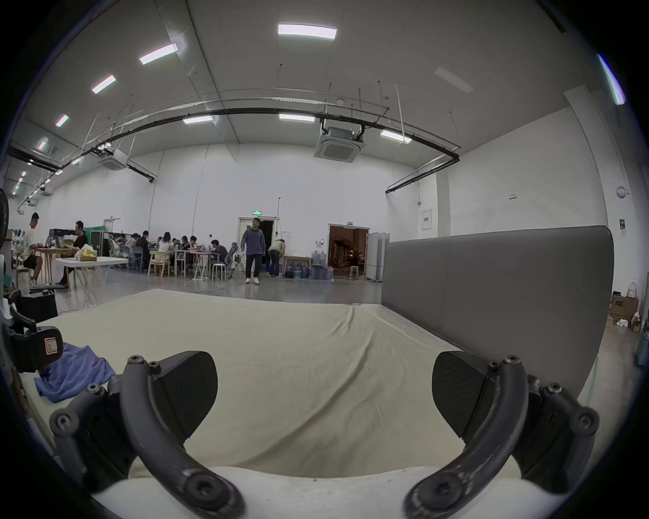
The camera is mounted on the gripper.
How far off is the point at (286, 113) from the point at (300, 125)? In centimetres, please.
about 295.5 centimetres
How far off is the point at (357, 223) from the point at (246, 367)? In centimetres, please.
about 754.1 centimetres
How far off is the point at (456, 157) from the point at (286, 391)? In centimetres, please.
about 607.0 centimetres
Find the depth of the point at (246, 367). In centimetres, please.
about 54.1 centimetres
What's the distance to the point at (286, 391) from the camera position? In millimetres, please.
about 449 millimetres
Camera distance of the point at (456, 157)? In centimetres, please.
about 400.1 centimetres
